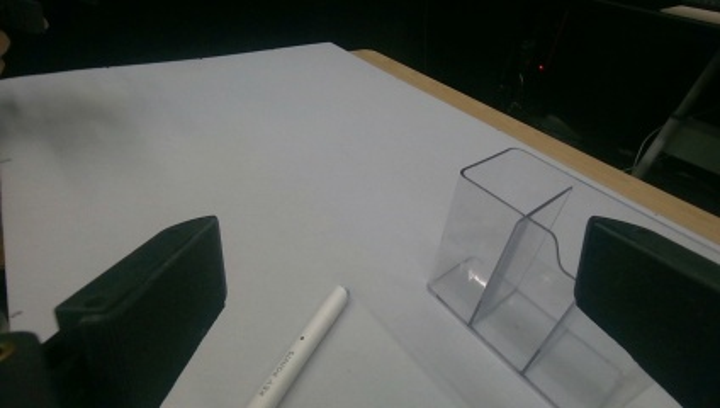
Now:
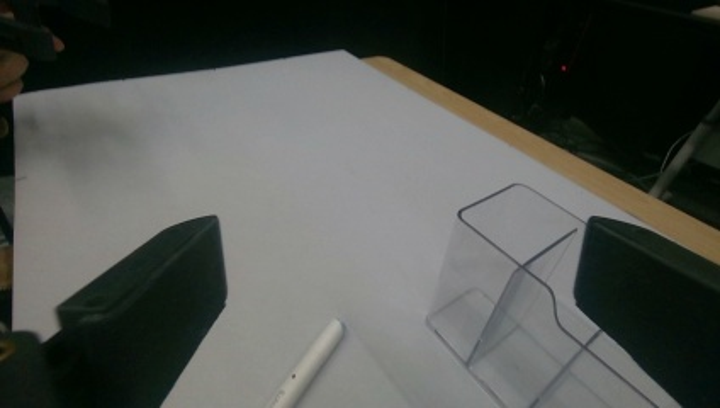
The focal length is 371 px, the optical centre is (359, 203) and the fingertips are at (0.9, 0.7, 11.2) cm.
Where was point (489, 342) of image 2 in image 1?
[490, 303]
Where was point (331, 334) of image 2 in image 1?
[337, 299]
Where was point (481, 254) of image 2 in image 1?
[478, 225]
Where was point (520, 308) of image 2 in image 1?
[518, 271]
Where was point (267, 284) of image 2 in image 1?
[269, 258]
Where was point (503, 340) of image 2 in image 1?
[502, 302]
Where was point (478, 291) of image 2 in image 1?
[475, 260]
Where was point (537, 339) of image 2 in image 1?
[533, 300]
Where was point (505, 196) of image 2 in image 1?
[504, 157]
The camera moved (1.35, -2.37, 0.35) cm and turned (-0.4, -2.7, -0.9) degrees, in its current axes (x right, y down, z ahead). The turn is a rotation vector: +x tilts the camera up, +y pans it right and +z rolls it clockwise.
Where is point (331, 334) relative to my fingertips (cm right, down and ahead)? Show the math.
Same point in image 1: (337, 299)
Lens distortion: small
With the camera's turn undone = (337, 299) rotated by (0.4, 2.7, 0.9) degrees = (353, 296)
Shift in y = 296 - 334 = -38 px
Pixels from centre = 296 - 203 = 93 px
Depth = (focal length * move down - pixels from centre * move ahead) / shift = (371 * (-2.37) - 93 * 0.35) / (-38) = (-879.27 - 32.55) / (-38) = -911.82 / (-38) = 24.0 cm
Right of the camera = (x - centre x) * depth / focal length = (331 - 359) * 24.0 / 371 = -1.8 cm
Down from the camera = (y - centre y) * depth / focal length = (334 - 203) * 24.0 / 371 = 8.5 cm
Offset = (right, down, depth) - fingertips = (-1.8, 8.5, 24.0) - (0.9, 0.7, 11.2) = (-2.7, 7.8, 12.8) cm
Would closing now pinch that exact spot? no
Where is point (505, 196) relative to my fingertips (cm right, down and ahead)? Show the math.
Same point in image 1: (504, 157)
Lens distortion: small
With the camera's turn undone = (504, 157) rotated by (0.4, 2.7, 0.9) degrees = (525, 156)
Shift in y = 156 - 196 = -40 px
Pixels from centre = 156 - 203 = -47 px
Depth = (focal length * move down - pixels from centre * move ahead) / shift = (371 * (-2.37) - (-47) * 0.35) / (-40) = (-879.27 - (-16.45)) / (-40) = -862.82 / (-40) = 21.6 cm
Right of the camera = (x - centre x) * depth / focal length = (505 - 359) * 21.6 / 371 = 8.5 cm
Down from the camera = (y - centre y) * depth / focal length = (196 - 203) * 21.6 / 371 = -0.4 cm
Offset = (right, down, depth) - fingertips = (8.5, -0.4, 21.6) - (0.9, 0.7, 11.2) = (7.6, -1.1, 10.4) cm
Would closing now pinch that exact spot? no
